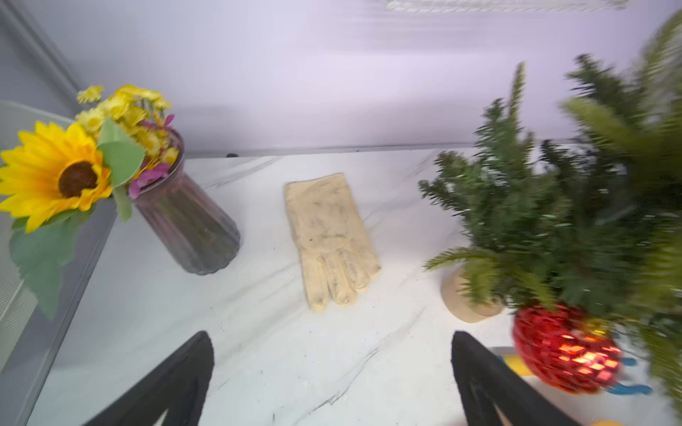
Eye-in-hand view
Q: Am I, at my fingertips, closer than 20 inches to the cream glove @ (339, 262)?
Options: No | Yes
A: Yes
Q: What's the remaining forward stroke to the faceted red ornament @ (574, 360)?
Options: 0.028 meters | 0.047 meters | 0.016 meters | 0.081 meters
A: 0.016 meters
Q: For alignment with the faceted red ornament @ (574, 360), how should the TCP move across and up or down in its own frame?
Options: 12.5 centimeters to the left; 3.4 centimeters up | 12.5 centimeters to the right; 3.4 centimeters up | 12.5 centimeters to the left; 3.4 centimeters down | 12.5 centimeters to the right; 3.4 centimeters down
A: 12.5 centimeters to the right; 3.4 centimeters down
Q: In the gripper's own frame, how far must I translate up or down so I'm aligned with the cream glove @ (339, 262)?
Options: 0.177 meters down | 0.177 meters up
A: 0.177 meters down
